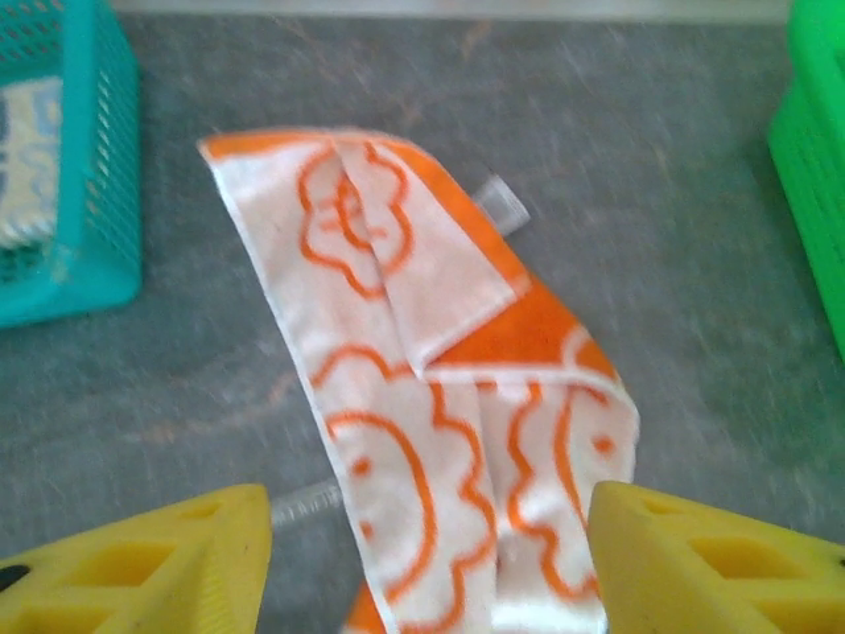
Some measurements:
Question: Is the gripper located right or left of the green basket located at [57, 278] in the camera view?
Answer: right

Question: Would a rightward motion of the gripper carry it away from the towel located at [473, 415]? Answer yes or no.
Answer: no

Question: For the towel located at [473, 415] to reach the green basket located at [57, 278], which vertical direction in the image does it need to move?
Answer: up

